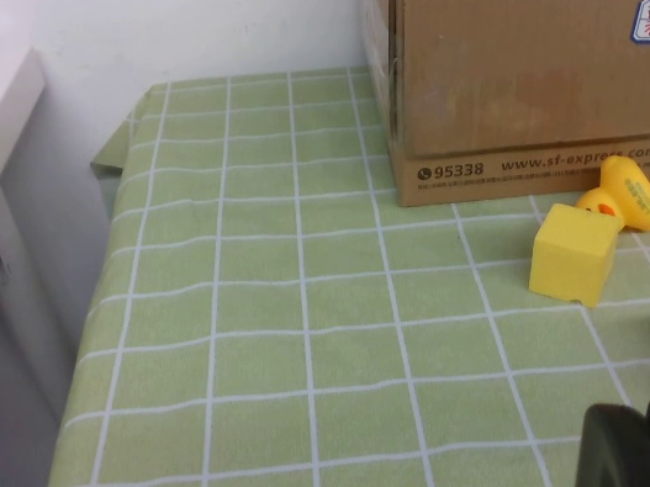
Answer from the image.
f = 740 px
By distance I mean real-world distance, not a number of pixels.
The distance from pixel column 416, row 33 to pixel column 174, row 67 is 28.2 cm.
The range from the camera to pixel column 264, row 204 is 46.9 cm.
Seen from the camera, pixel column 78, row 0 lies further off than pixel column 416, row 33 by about 19.1 cm.
